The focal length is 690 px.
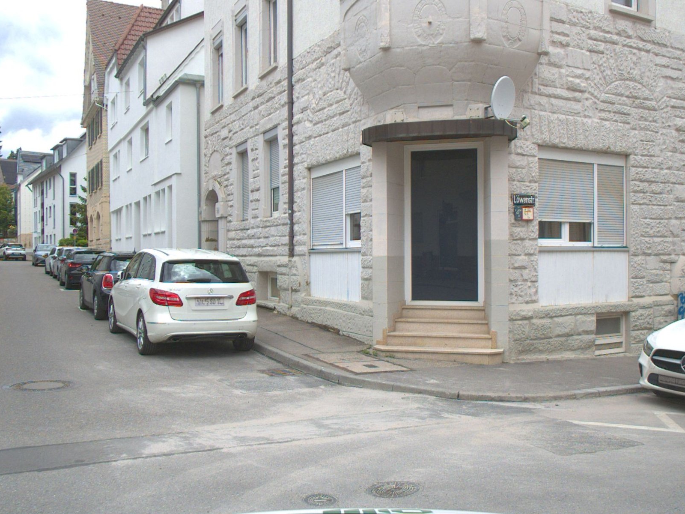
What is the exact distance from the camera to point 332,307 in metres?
12.5

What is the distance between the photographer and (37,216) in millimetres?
79622

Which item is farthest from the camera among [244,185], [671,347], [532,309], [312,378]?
[244,185]

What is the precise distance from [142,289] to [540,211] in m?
6.28

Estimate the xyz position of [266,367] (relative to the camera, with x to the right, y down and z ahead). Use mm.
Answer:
(-1064, 1483, 9739)

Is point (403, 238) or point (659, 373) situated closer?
point (659, 373)

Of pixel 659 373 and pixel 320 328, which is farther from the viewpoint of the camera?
pixel 320 328

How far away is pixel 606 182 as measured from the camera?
1169cm

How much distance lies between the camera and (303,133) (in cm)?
1378

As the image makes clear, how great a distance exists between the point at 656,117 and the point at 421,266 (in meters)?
5.07

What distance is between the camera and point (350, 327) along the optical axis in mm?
11737

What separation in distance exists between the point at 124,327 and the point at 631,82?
31.6 feet

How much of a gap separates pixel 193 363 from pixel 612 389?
5.68 meters

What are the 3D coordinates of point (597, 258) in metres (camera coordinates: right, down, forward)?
(4.22, 0.02, 11.45)

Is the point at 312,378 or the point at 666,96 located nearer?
the point at 312,378

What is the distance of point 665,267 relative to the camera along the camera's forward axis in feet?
40.5

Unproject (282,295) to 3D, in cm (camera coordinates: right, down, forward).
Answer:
(-128, 79, 1478)

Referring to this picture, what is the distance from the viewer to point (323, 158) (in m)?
13.0

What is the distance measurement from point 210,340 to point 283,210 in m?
5.03

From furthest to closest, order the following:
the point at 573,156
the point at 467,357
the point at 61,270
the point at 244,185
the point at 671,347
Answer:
1. the point at 61,270
2. the point at 244,185
3. the point at 573,156
4. the point at 467,357
5. the point at 671,347

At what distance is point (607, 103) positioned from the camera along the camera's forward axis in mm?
11487

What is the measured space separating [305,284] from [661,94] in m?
7.31

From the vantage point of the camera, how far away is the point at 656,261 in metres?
12.2
